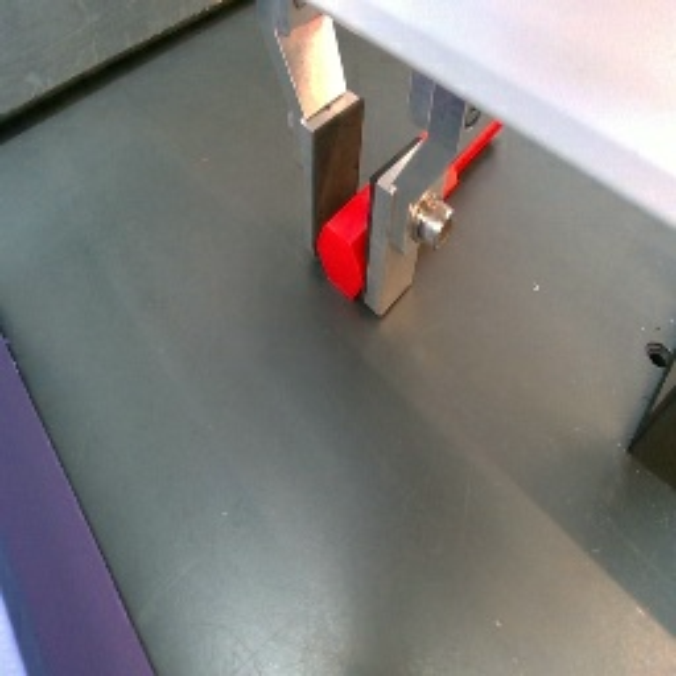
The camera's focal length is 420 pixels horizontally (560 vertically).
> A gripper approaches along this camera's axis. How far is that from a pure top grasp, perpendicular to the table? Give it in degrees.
38
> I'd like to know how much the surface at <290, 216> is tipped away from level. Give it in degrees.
0
